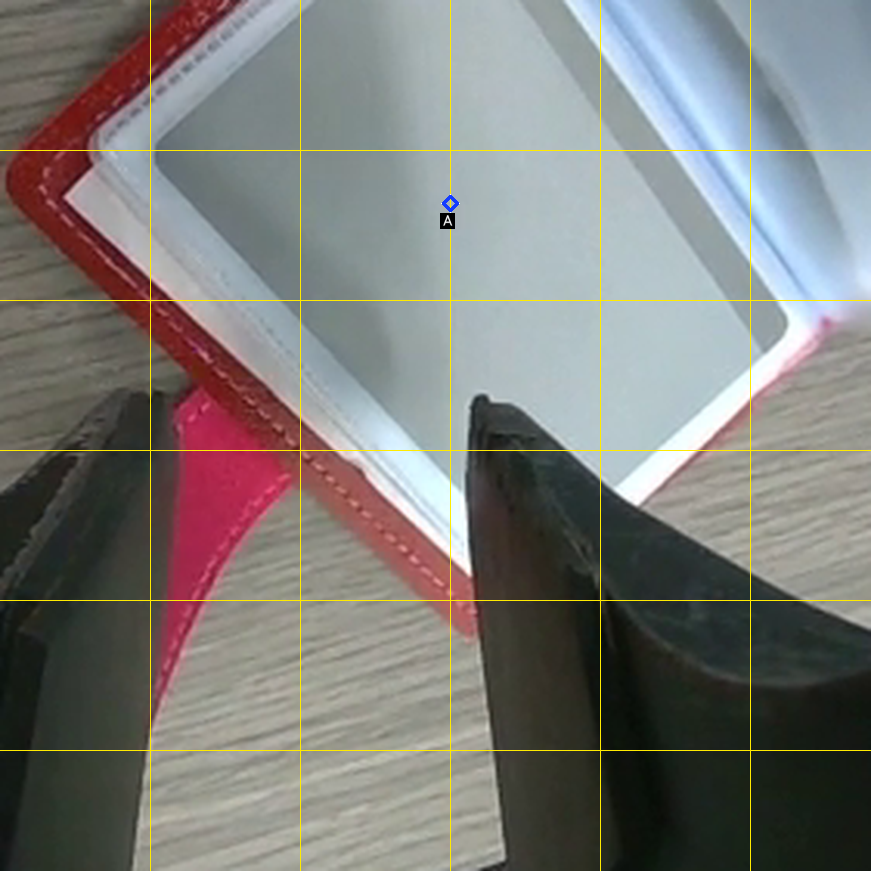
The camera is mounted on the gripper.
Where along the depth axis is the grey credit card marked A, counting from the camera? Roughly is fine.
about 7 in
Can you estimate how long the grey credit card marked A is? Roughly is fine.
about 3 in
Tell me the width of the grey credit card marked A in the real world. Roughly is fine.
about 2 in
